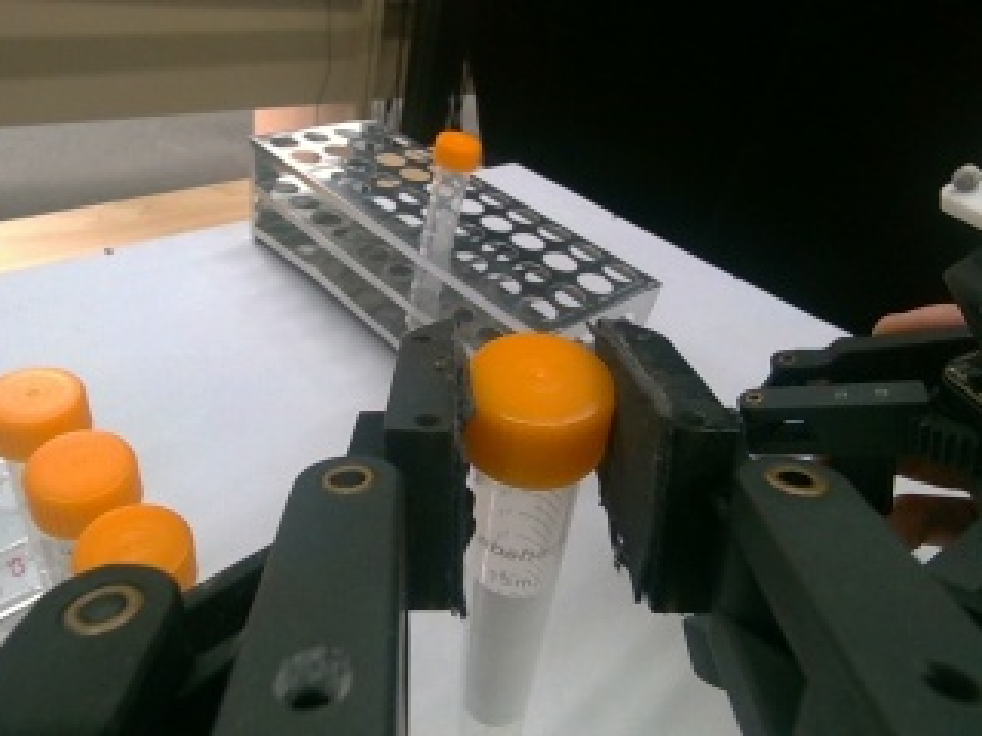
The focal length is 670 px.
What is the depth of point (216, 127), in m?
2.450
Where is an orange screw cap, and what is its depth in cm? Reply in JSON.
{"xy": [32, 406], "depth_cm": 14.4}
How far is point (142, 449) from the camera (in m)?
0.296
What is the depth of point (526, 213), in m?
0.395
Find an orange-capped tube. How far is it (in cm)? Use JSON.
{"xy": [142, 535], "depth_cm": 12.3}
